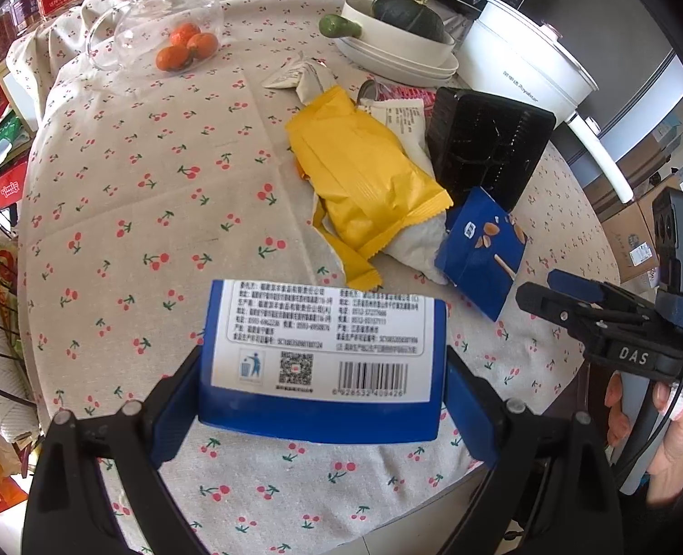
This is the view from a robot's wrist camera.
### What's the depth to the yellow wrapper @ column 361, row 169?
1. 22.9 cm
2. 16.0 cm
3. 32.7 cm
2

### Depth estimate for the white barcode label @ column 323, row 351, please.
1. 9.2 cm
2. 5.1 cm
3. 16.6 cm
1

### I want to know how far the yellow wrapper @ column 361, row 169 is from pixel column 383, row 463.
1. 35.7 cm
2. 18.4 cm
2

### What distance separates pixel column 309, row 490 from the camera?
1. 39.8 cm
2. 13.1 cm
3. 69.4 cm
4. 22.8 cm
2

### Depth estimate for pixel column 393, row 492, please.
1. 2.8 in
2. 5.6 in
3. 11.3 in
2

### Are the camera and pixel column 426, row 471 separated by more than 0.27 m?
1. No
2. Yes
1

